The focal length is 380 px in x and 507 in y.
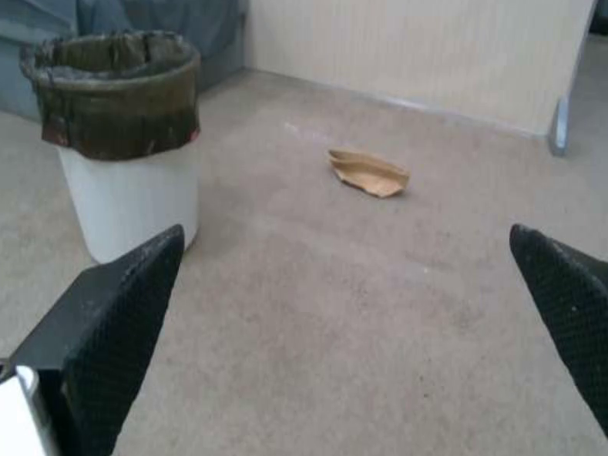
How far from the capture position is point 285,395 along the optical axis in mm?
471

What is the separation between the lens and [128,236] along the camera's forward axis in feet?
1.941

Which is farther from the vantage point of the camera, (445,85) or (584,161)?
(445,85)

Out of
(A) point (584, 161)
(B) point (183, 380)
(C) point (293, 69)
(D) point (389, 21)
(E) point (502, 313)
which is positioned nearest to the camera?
(B) point (183, 380)

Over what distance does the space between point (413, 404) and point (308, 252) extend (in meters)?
0.287

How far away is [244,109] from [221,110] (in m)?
0.074

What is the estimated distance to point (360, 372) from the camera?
19.82 inches

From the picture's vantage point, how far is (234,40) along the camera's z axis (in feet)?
5.106

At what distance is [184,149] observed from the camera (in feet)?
1.948

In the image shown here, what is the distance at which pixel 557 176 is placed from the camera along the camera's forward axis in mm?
1015

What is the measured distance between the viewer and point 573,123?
1.387 metres

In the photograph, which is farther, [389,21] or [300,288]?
[389,21]

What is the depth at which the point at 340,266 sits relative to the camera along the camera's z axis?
671 mm

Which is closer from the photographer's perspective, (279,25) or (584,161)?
(584,161)

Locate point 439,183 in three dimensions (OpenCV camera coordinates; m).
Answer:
(0.338, -0.084, 0.935)

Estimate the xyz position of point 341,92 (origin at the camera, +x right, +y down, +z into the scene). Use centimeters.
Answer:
(14.6, -39.6, 146.2)

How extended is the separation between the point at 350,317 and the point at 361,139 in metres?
0.628

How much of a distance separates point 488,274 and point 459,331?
15.7cm

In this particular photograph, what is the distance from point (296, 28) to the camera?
150.4cm

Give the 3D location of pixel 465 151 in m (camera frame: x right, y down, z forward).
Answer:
(0.477, -0.171, 1.107)

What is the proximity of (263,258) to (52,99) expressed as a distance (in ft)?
1.156

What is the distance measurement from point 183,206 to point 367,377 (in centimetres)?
35.7

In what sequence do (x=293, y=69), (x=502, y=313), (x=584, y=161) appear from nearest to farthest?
(x=502, y=313)
(x=584, y=161)
(x=293, y=69)
